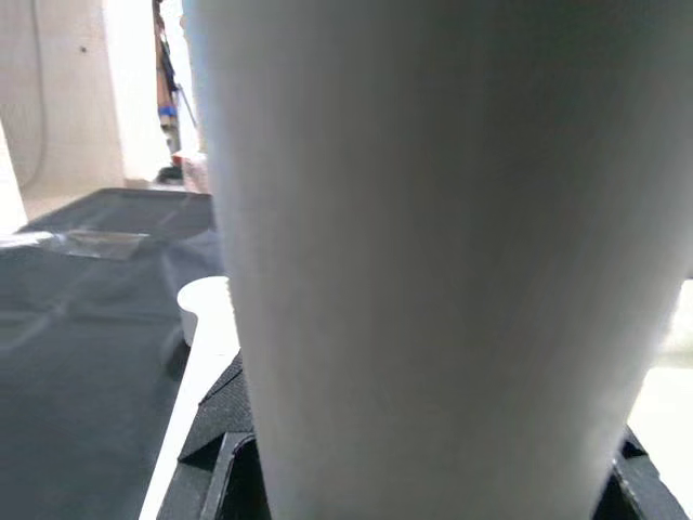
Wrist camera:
Q1. Which is further into the scene, the upright white table leg at (433, 249) or pixel (106, 402)? Use a full sentence.
A1. Given the upright white table leg at (433, 249) and pixel (106, 402), the farther one from the lens is pixel (106, 402).

Q2. Looking at this photo, what's the depth of pixel (78, 473)? A rough figure will do. Use a full sentence.
A2. The camera sees pixel (78, 473) at a depth of 22cm.

Q3. Would you say pixel (13, 337) or pixel (42, 242) is farther from the camera? Use a full sentence.
A3. Depth comparison of pixel (13, 337) and pixel (42, 242): the farther is pixel (42, 242).

